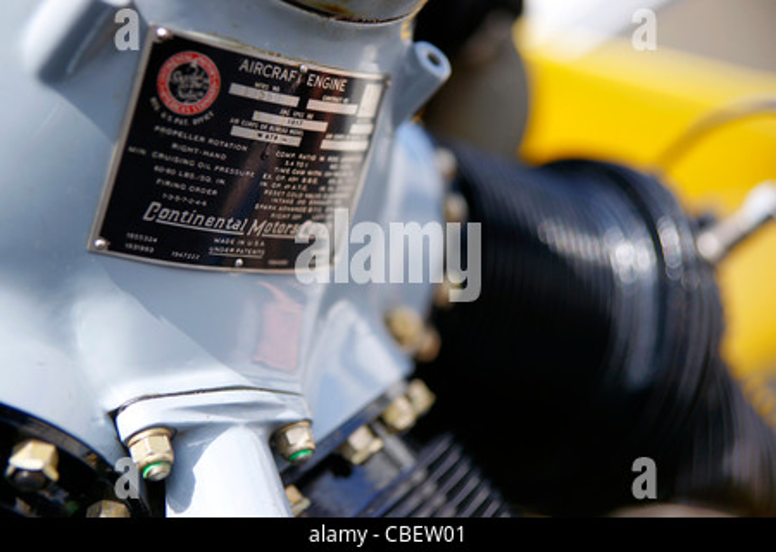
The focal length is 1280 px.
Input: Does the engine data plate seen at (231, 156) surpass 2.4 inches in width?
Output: Yes
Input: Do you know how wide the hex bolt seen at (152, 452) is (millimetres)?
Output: 15 millimetres
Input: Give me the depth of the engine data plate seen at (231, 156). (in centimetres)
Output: 38.5 centimetres
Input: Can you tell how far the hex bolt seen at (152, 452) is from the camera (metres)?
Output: 0.382 metres
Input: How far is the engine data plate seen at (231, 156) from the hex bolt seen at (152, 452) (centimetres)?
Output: 9.2 centimetres
